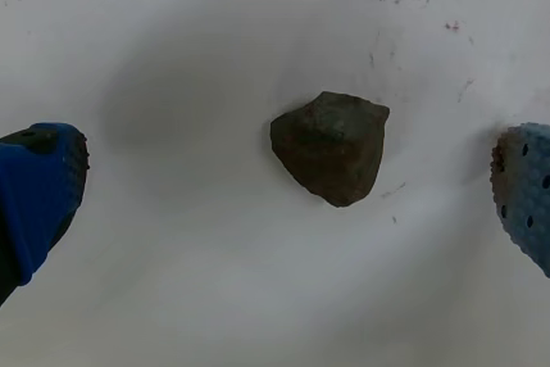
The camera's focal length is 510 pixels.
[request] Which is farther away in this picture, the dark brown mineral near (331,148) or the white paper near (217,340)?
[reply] white paper
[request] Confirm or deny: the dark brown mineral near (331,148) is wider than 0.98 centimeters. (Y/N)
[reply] Y
